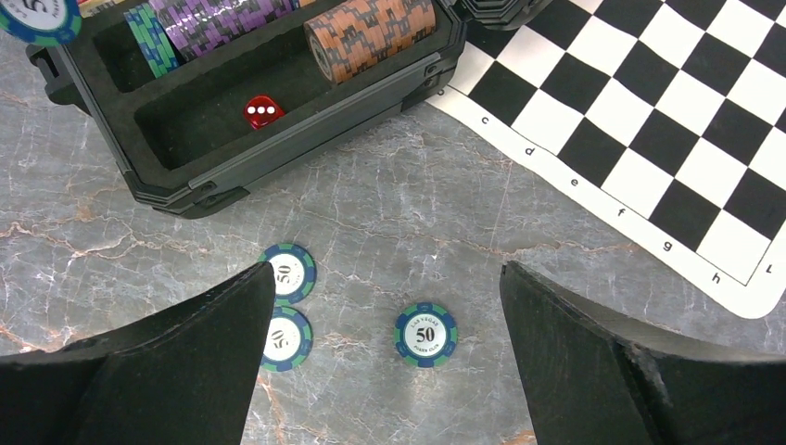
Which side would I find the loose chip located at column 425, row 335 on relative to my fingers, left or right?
Should be right.
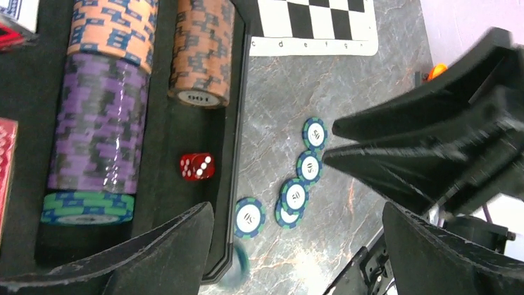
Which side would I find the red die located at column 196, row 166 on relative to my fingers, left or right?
Should be left.
